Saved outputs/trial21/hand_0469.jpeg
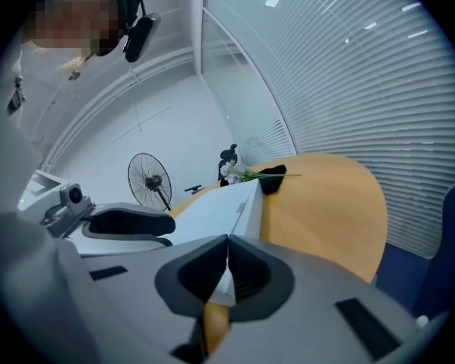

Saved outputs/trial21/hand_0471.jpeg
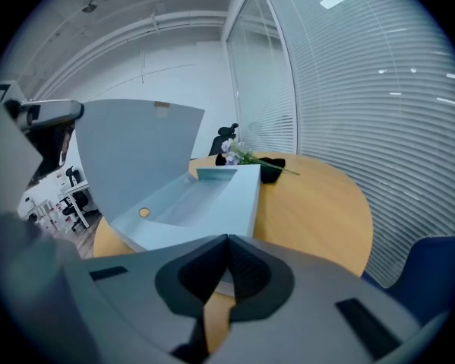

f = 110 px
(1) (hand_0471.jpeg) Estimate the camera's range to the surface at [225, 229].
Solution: 0.13 m
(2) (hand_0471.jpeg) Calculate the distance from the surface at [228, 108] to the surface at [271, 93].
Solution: 0.94 m
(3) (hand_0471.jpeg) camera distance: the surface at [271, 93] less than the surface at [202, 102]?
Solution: Yep
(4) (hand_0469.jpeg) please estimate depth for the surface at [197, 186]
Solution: 1.57 m
